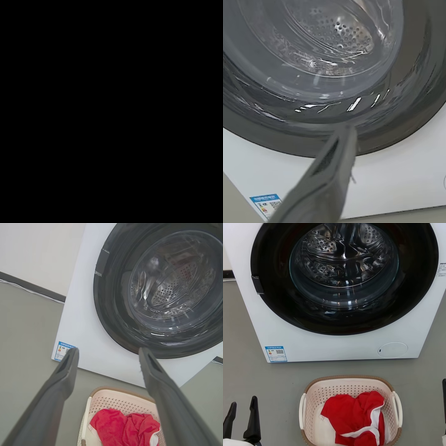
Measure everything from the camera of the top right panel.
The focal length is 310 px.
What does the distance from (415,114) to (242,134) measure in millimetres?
314

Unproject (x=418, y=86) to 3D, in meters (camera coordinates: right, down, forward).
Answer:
(0.134, -0.042, 0.483)

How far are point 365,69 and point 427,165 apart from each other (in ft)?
0.781

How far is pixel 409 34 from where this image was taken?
45.4cm

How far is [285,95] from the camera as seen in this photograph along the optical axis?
57.7cm

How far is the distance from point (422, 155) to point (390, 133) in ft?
0.347

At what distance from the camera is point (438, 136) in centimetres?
55.5

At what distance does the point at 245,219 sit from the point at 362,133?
21.44 inches

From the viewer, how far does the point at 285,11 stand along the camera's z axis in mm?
526

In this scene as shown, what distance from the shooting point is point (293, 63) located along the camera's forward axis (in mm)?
567

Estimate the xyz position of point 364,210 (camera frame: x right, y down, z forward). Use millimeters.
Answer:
(67, 228, 721)

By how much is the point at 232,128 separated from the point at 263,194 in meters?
0.213

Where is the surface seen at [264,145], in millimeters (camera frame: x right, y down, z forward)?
(-124, 61, 613)

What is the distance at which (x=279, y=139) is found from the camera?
0.599 m

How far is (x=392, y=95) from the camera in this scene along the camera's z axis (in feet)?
1.668

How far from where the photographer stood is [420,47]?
45.6 cm

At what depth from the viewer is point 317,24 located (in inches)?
20.68
